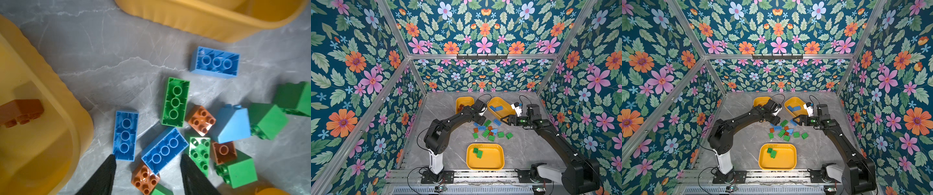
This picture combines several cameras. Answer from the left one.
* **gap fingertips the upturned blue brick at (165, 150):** 3.0 inches
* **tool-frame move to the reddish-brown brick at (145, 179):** left: 0.2 inches, then down: 3.4 inches, then forward: 1.3 inches
